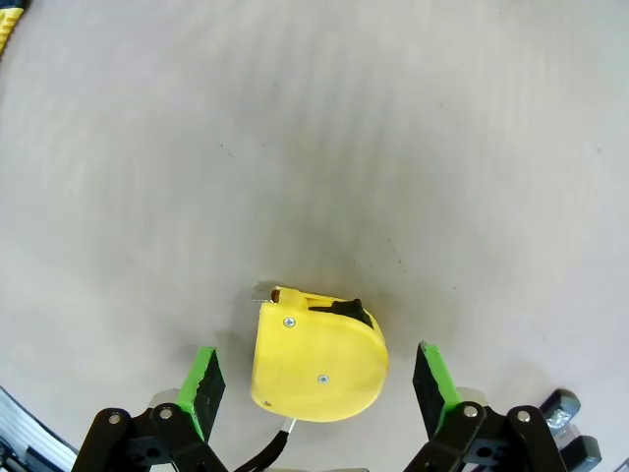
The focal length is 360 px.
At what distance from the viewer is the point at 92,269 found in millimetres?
147

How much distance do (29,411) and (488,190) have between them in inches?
13.09

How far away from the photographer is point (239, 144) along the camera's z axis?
130 millimetres

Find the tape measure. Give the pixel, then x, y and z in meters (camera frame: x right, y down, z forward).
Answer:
(317,362), at (0.001, 0.046, 0.135)

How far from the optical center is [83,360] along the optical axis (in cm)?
16.6

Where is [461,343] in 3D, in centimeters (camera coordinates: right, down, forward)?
(7.2, 4.9, 16.2)

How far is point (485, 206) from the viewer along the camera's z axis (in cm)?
13.9

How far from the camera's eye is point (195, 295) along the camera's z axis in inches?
5.96

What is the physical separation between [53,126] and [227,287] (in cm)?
11.1

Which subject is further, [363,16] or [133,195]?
[133,195]

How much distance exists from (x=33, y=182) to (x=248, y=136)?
111 millimetres

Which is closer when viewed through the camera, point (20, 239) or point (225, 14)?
point (225, 14)

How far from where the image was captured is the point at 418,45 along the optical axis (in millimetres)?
117

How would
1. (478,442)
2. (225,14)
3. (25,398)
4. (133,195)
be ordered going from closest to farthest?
(478,442) < (225,14) < (133,195) < (25,398)

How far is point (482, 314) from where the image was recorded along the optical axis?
15.6cm

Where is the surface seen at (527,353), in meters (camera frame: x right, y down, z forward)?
(0.117, 0.060, 0.166)

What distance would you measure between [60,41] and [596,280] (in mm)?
293

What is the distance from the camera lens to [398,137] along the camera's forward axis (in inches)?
5.10
